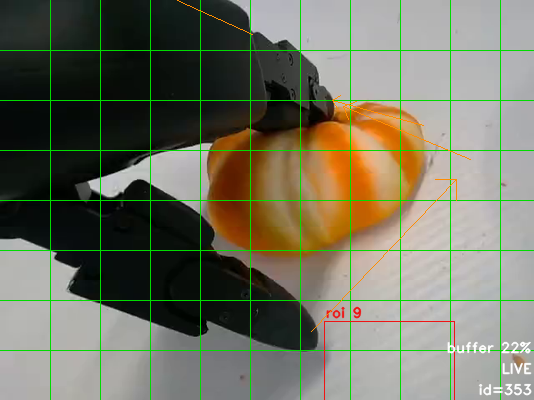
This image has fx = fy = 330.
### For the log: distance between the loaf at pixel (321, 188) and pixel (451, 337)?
Approx. 72 millimeters.

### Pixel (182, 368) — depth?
Approx. 147 millimeters.

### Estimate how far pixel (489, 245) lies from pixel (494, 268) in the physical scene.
Approx. 10 millimeters.

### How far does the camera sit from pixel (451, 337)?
Approx. 116 millimeters.

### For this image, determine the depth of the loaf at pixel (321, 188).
Approx. 134 millimeters.

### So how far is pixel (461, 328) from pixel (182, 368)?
Approx. 116 millimeters.

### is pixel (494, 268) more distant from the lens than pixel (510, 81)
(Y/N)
N.

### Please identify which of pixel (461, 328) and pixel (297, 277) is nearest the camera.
Pixel (461, 328).

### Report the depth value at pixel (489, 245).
Approx. 132 millimeters.

